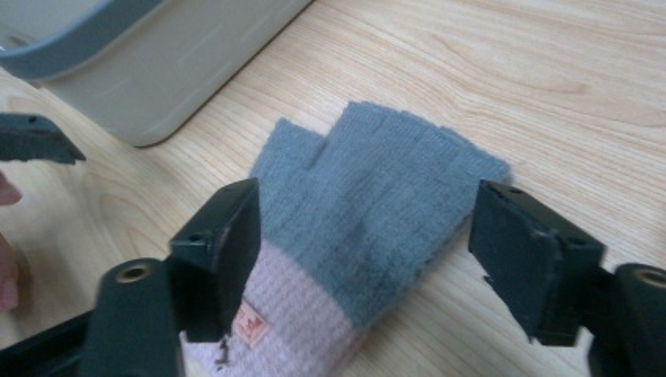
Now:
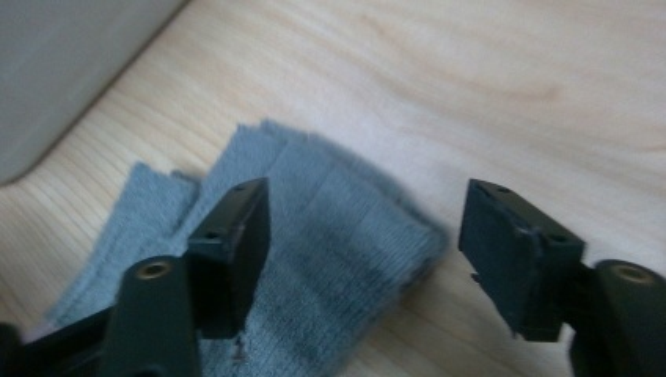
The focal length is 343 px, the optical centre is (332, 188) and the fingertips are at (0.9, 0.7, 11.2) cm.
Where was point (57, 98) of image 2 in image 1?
[200, 82]
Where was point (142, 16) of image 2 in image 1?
[263, 29]
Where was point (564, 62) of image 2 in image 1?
[589, 69]
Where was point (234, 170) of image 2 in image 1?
[351, 129]
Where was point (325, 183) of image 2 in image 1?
[423, 136]
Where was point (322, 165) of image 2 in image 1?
[419, 127]
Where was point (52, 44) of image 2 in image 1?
[209, 43]
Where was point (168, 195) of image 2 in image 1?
[306, 141]
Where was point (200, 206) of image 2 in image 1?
[328, 151]
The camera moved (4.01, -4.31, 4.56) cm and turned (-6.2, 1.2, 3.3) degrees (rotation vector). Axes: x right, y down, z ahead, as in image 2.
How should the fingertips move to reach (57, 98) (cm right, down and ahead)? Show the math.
In image 1: (200, 82)
Lens distortion: small
Corrected for the turn = (200, 82) rotated by (6.2, -1.2, -3.3) degrees = (179, 47)
Shift in x = 179 − 57 = 122 px
Pixels from centre = 179 − 332 = -153 px
Depth = (focal length × move right − pixels from centre × move ahead) / shift = (343 × 4.01 − (-153) × 4.56) / 122 = (1375.43 − (-697.68)) / 122 = 2073.11 / 122 = 17.0 cm
Right of the camera ≈ -13.8 cm
Down from the camera ≈ -4.5 cm
From the fingertips = (right, down, depth) − fingertips = (-13.8, -4.5, 17.0) − (0.9, 0.7, 11.2) = (-14.7, -5.2, 5.8) cm
Would the fingertips close on that exact spot? no
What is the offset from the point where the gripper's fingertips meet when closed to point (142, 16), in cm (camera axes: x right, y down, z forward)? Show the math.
In image 1: (263, 29)
Lens distortion: small
Corrected for the turn = (263, 29) rotated by (6.2, -1.2, -3.3) degrees = (240, -15)
Shift in x = 240 − 142 = 98 px
Pixels from centre = 240 − 332 = -92 px
Depth = (focal length × move right − pixels from centre × move ahead) / shift = (343 × 4.01 − (-92) × 4.56) / 98 = (1375.43 − (-419.52)) / 98 = 1794.95 / 98 = 18.3 cm
Right of the camera = (x − centre x) × depth / focal length = (142 − 332) × 18.3 / 343 = -10.1 cm
Down from the camera = (y − centre y) × depth / focal length = (16 − 188) × 18.3 / 343 = -9.2 cm
From the fingertips = (right, down, depth) − fingertips = (-10.1, -9.2, 18.3) − (0.9, 0.7, 11.2) = (-11.0, -9.9, 7.1) cm
Would the fingertips close on that exact spot? no
